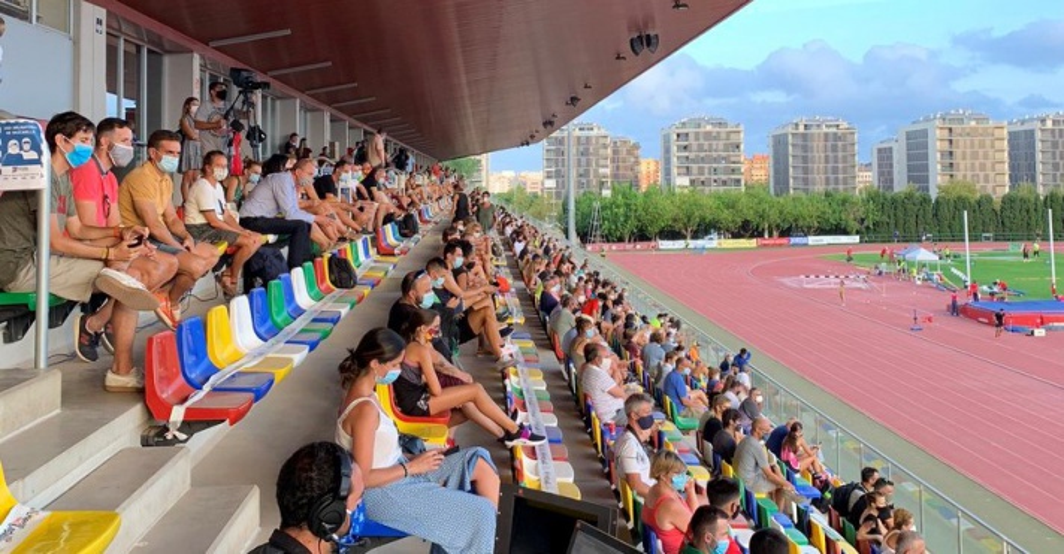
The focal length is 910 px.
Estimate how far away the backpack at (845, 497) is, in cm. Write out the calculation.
Opposite edges: (846, 483), (846, 516)
Actual span ≈ 28.8 cm
Span in pixels = 516 - 483 = 33 px
Distance = focal length · actual span / span in pixels = 910 · 28.8 / 33 = 794.2 cm
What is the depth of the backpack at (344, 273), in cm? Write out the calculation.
Opposite edges: (338, 255), (338, 288)
Actual span ≈ 25.5 cm
Span in pixels = 288 - 255 = 33 px
Distance = focal length · actual span / span in pixels = 910 · 25.5 / 33 = 703.2 cm
